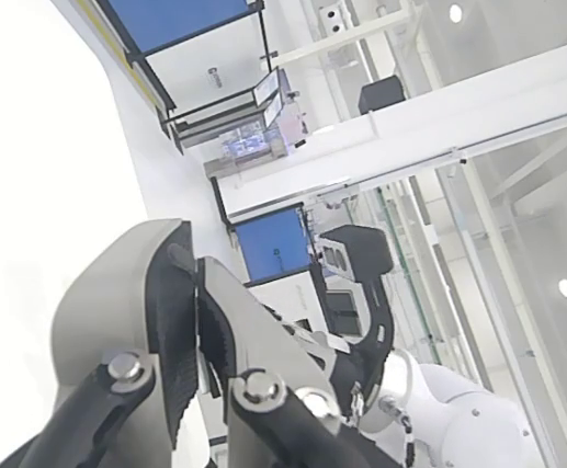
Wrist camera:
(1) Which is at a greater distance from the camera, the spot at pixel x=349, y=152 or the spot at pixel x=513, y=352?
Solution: the spot at pixel x=513, y=352
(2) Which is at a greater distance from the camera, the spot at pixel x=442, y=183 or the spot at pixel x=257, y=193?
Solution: the spot at pixel x=442, y=183
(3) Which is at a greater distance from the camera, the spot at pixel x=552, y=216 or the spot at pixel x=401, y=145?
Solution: the spot at pixel x=552, y=216
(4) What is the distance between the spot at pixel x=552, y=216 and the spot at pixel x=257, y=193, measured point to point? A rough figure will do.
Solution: It's about 2.7 meters.
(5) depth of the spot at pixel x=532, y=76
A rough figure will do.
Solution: It's 3.8 meters away.
